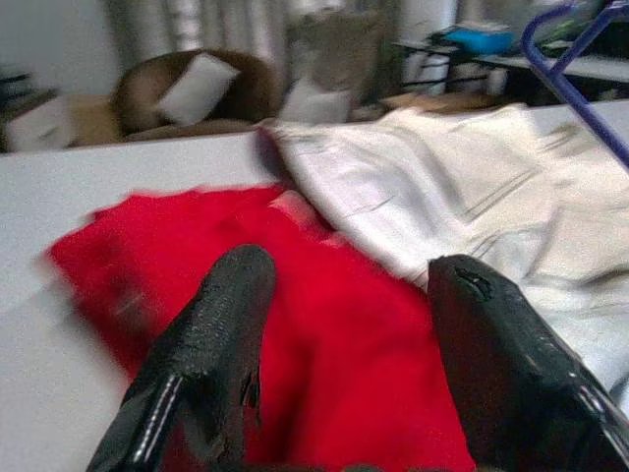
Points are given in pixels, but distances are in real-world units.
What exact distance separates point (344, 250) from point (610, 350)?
155 mm

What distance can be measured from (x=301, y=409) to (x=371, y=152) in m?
0.264

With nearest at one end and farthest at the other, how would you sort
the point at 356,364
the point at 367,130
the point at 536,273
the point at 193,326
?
the point at 193,326, the point at 356,364, the point at 536,273, the point at 367,130

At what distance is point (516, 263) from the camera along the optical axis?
28.7cm

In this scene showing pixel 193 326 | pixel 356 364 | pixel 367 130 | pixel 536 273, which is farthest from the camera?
pixel 367 130

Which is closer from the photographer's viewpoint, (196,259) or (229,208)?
(196,259)

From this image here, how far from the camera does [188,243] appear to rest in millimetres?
231

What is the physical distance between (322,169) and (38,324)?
24.3cm

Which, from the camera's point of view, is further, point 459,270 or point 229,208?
point 229,208

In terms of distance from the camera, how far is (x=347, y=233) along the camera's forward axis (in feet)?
0.990

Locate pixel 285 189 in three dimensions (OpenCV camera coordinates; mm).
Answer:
(-29, -43, 358)

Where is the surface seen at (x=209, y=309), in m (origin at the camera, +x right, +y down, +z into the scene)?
(-0.019, 0.013, 0.069)

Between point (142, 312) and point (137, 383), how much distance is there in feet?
0.480

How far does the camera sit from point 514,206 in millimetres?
360

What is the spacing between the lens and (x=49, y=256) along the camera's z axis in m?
0.259

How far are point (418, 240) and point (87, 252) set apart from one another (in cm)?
22.6

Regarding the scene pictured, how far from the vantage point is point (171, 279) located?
19.8 centimetres

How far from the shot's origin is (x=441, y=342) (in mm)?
92

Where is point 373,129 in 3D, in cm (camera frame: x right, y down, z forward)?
(5.6, -10.9, 40.4)

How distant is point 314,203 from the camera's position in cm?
32.7

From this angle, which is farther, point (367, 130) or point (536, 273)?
point (367, 130)

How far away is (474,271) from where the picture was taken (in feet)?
0.271

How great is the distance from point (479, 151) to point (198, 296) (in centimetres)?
39.5
